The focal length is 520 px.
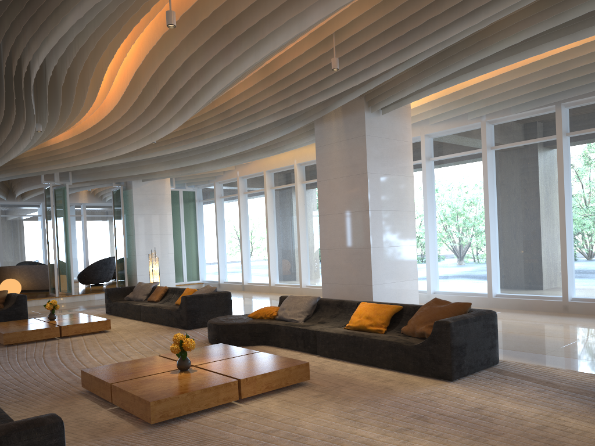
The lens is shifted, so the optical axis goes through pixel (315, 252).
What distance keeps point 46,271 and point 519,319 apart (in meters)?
14.3

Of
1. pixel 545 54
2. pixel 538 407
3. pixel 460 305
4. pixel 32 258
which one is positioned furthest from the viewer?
pixel 32 258

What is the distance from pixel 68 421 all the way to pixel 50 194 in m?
12.0

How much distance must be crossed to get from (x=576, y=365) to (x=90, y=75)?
716 centimetres

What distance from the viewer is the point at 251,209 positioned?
51.5 ft

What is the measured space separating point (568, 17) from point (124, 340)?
7.20 meters

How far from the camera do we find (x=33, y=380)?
5.62 metres

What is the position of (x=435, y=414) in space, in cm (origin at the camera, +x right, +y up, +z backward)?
(92, -124, -395)

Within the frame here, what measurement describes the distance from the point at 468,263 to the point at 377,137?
130 inches

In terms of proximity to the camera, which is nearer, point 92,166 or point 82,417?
point 82,417

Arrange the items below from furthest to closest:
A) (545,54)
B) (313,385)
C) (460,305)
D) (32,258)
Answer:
1. (32,258)
2. (545,54)
3. (460,305)
4. (313,385)

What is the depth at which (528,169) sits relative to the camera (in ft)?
30.3

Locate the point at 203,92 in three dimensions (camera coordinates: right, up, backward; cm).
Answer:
(-165, 237, -762)

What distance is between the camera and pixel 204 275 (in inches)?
708

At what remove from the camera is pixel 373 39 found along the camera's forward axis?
6.23 meters

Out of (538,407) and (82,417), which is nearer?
(538,407)

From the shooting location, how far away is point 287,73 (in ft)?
24.7

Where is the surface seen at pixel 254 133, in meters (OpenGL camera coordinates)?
(-1.26, 2.48, -10.72)

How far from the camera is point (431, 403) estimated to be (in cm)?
423

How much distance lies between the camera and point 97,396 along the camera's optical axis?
16.0ft

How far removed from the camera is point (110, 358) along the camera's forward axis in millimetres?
6607

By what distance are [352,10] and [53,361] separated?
567 centimetres

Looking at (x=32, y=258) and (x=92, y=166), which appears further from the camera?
(x=32, y=258)
